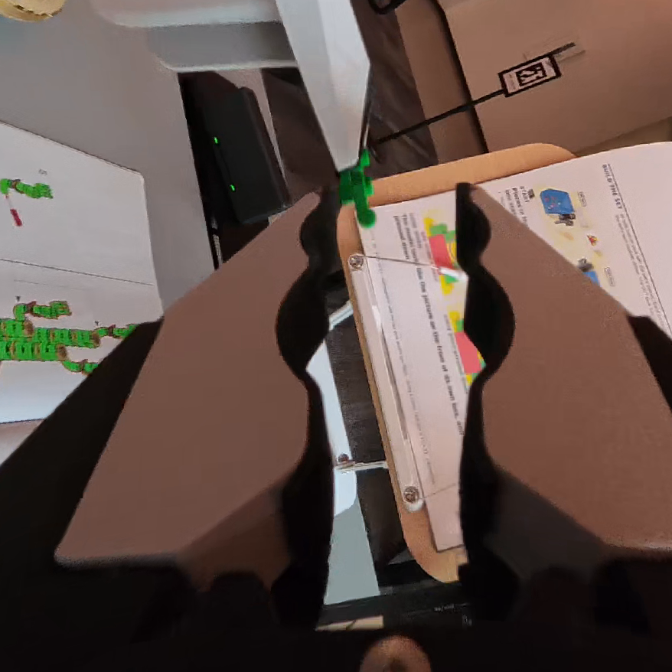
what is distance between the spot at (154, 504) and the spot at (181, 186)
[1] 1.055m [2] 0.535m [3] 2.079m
2
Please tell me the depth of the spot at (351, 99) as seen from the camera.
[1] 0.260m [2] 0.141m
2
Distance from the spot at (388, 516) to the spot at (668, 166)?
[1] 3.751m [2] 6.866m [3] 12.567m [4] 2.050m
4
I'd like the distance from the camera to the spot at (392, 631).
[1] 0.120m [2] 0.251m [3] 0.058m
3
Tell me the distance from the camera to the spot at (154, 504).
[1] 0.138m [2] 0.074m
2
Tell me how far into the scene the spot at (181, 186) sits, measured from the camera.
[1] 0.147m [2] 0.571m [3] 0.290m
2
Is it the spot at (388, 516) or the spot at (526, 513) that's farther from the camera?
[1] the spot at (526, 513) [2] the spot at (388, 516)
2
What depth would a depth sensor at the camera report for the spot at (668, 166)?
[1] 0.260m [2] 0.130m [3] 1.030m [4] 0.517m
4
